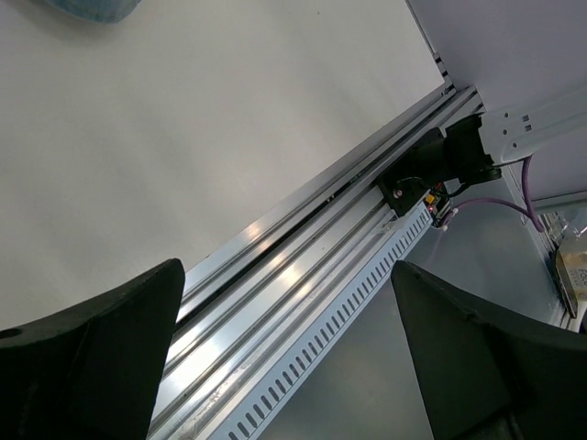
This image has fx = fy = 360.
**the depth at the point at x=244, y=27? Answer in a sentence.**
Measured from the camera, the point at x=244, y=27 is 16.8 inches away.

**Based on this photo, what's the distance between the point at x=279, y=120 and the point at x=112, y=99? Answer in a sentence.**
The distance of the point at x=279, y=120 from the point at x=112, y=99 is about 7.2 inches.

**Estimate the camera's range to the point at x=329, y=288. Answer in a sentence.**
The camera sees the point at x=329, y=288 at a depth of 16.9 inches.

**Which is further off, the point at x=279, y=120 or the point at x=112, y=99? Answer in a sentence.**
In this photo, of the point at x=279, y=120 and the point at x=112, y=99, the more distant one is the point at x=279, y=120.

**Report the depth value at the point at x=357, y=325. Answer in a sentence.**
Judging by eye, the point at x=357, y=325 is 17.5 inches from the camera.

**What's the camera's distance to the point at x=21, y=314? Answer in a sentence.**
Measured from the camera, the point at x=21, y=314 is 10.4 inches away.

**From where this photo was taken, how far away is the point at x=59, y=54? Answer in a sentence.**
The scene depth at the point at x=59, y=54 is 12.1 inches.

